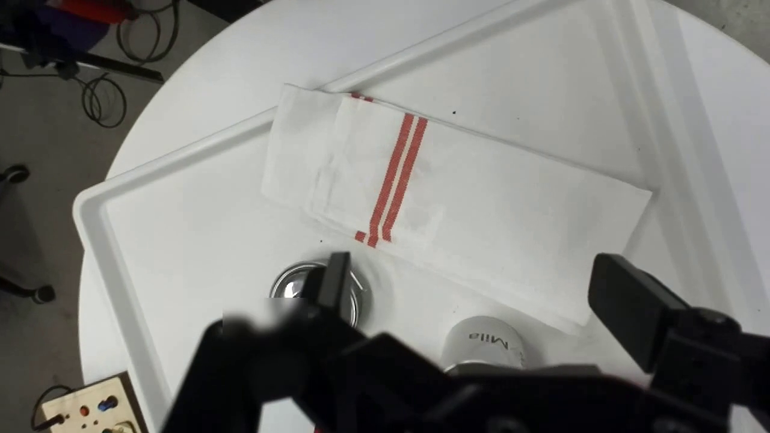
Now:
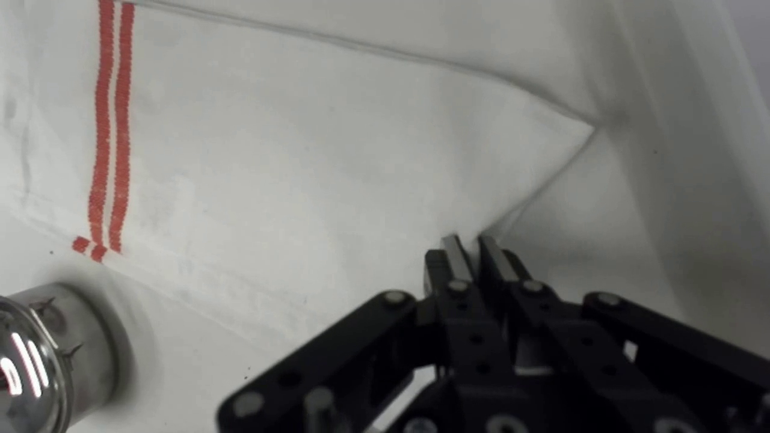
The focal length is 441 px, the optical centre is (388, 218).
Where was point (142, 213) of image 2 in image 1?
[408, 221]
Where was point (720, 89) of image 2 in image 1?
[699, 190]
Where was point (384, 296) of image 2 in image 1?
on the gripper
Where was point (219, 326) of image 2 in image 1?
[442, 284]
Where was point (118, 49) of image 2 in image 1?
[411, 138]
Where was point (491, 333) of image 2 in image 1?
on the gripper
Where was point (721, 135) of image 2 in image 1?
[698, 207]
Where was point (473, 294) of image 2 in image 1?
on the gripper
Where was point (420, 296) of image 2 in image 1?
[568, 267]
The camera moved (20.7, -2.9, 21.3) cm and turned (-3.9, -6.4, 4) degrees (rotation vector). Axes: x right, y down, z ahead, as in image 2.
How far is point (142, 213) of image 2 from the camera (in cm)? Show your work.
Match in image 1: (408, 221)
Lens distortion: small
Without the rotation = (408, 221) rotated by (3.9, 6.4, -4) degrees = (457, 188)
Parallax in x = 457 - 142 = 315 px
Pixels from centre = 457 - 388 = 69 px
Depth = (focal length * move right - pixels from centre * move ahead) / parallax = (441 * 20.7 - 69 * 21.3) / 315 = (9128.7 - 1469.7) / 315 = 7659 / 315 = 24.3 cm
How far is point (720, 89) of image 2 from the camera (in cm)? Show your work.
Match in image 1: (699, 190)
Lens distortion: small
Without the rotation = (699, 190) rotated by (3.9, 6.4, -4) degrees = (779, 130)
Parallax in x = 779 - 720 = 59 px
Pixels from centre = 779 - 388 = 391 px
Depth = (focal length * move right - pixels from centre * move ahead) / parallax = (441 * 20.7 - 391 * 21.3) / 59 = (9128.7 - 8328.3) / 59 = 800.4 / 59 = 13.6 cm
